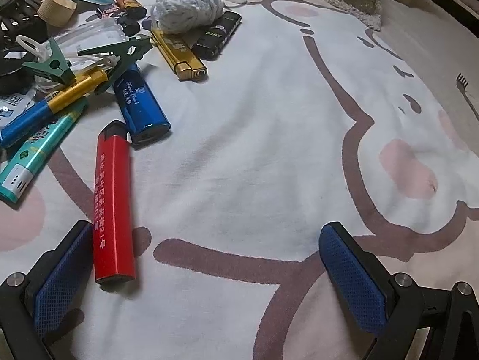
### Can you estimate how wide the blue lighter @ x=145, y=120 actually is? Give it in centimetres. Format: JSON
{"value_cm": 2.1}

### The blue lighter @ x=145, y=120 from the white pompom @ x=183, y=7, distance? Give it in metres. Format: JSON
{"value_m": 0.102}

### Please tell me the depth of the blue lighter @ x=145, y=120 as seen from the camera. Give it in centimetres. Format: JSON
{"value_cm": 13.4}

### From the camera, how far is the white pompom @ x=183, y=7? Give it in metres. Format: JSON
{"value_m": 0.176}

